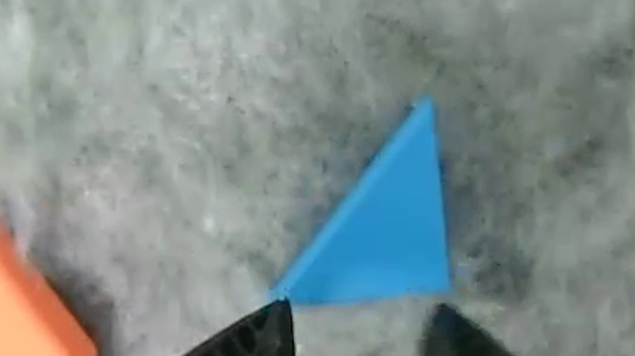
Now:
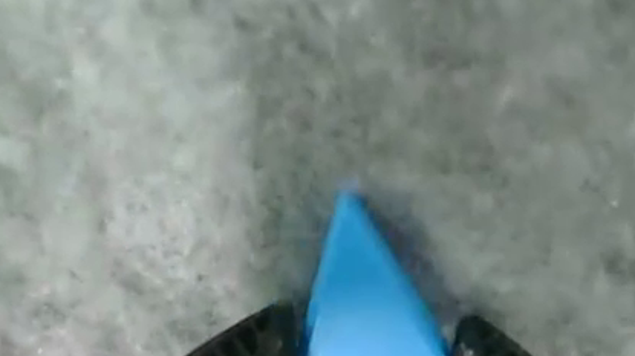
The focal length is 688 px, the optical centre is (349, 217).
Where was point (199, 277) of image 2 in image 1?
[229, 98]
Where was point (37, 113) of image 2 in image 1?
out of view
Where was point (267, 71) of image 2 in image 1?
out of view
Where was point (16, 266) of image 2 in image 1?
[66, 97]
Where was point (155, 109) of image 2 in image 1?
out of view
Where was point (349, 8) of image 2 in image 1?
out of view
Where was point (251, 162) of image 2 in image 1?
out of view
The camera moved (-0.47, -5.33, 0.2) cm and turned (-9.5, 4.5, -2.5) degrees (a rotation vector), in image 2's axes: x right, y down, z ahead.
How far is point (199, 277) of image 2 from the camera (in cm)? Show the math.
Same point in image 1: (229, 98)
Lens distortion: small
Without the rotation = (229, 98) rotated by (9.5, -4.5, 2.5) degrees = (174, -34)
Parallax in y = -34 − 277 = -311 px
Pixels from centre = -34 − 217 = -251 px
Depth = (focal length × move down − pixels from centre × move ahead) / parallax = (688 × (-5.33) − (-251) × 0.2) / (-311) = (-3667.04 − (-50.2)) / (-311) = -3616.84 / (-311) = 11.6 cm
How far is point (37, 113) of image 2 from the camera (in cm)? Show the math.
Same point in image 1: out of view, so can't triangulate
Depth ≈ 10.4 cm
